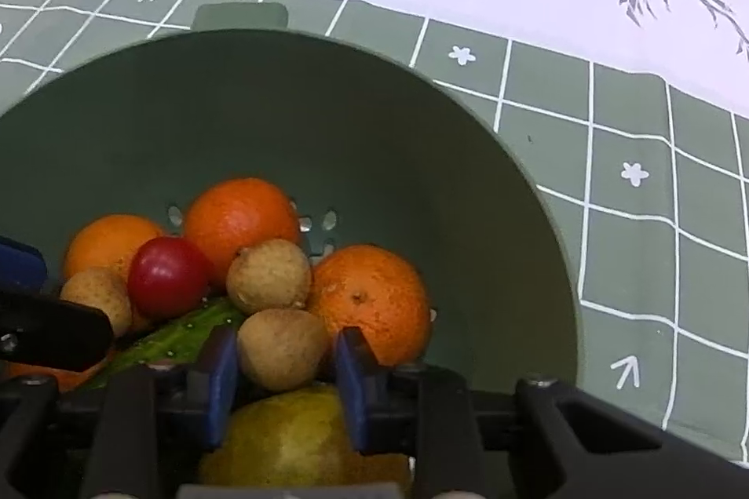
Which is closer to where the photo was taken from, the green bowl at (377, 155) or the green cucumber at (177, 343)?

the green cucumber

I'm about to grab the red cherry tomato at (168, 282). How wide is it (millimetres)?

~26 millimeters

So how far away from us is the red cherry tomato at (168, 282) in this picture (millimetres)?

~179 millimeters

